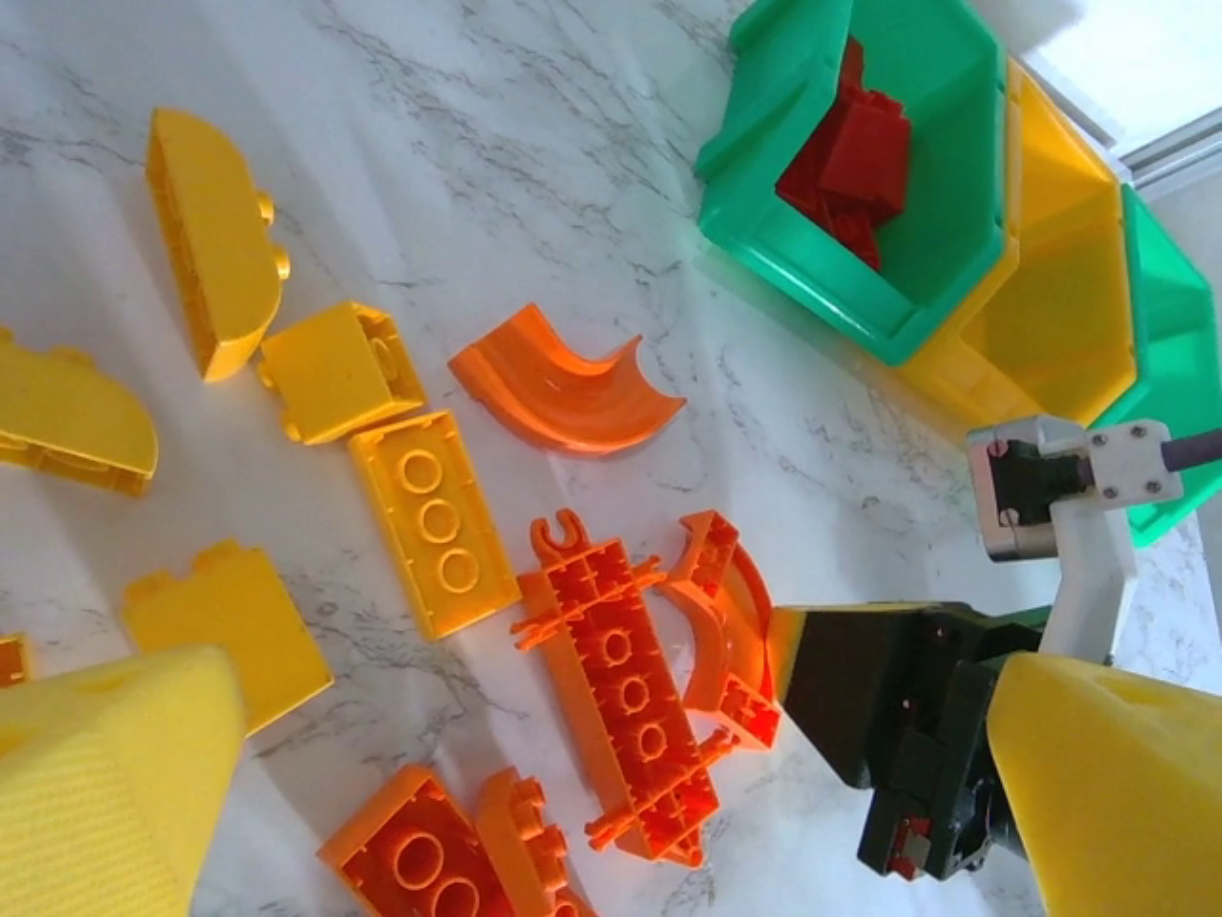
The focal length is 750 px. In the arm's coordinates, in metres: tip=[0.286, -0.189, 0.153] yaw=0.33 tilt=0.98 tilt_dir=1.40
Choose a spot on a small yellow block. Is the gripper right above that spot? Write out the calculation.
Small yellow block: pixel (235, 606)
Where the gripper would land: (318, 681)
Offset right in the image ≈ -0.028 m
Offset up in the image ≈ 0.016 m
Image right, in the arm's axes = (cos(yaw), sin(yaw)) = (cos(0.33), sin(0.33)) = (0.946, 0.324)
Image up, in the arm's axes = (-sin(yaw), cos(yaw)) = (-0.324, 0.946)
Move = offset right × image right + offset up × image up = -0.028 × (0.946, 0.324) + 0.016 × (-0.324, 0.946) = (-0.032, 0.006) m
Goal = tip + move = (0.286, -0.189) + (-0.032, 0.006) = (0.254, -0.183) m
Distance to move = √((-0.032)² + 0.006²) = 0.033 m
Lined up (within 0.02 m)? 0.033 ≥ 0.02, so no
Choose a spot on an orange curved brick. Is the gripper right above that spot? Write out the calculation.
Orange curved brick: pixel (566, 402)
Where the gripper would land: (318, 681)
Offset right in the image ≈ 0.068 m
Offset up in the image ≈ 0.093 m
Image right, in the arm's axes = (cos(yaw), sin(yaw)) = (cos(0.33), sin(0.33)) = (0.946, 0.324)
Image up, in the arm's axes = (-sin(yaw), cos(yaw)) = (-0.324, 0.946)
Move = offset right × image right + offset up × image up = 0.068 × (0.946, 0.324) + 0.093 × (-0.324, 0.946) = (0.034, 0.110) m
Goal = tip + move = (0.286, -0.189) + (0.034, 0.110) = (0.320, -0.079) m
Distance to move = √(0.034² + 0.110²) = 0.115 m
Lined up (within 0.02 m)? 0.115 ≥ 0.02, so no
